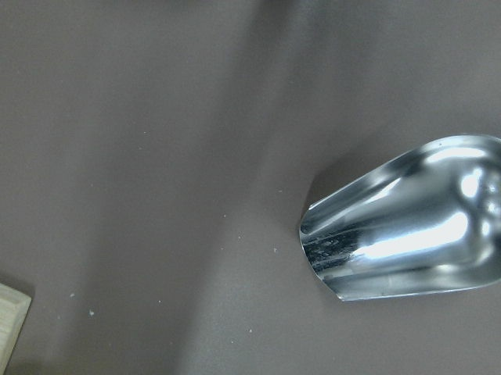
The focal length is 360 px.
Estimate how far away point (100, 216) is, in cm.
25.9
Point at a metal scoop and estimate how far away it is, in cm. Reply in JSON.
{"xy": [412, 228], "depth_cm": 23.7}
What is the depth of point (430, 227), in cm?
23.5
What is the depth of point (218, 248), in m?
0.26
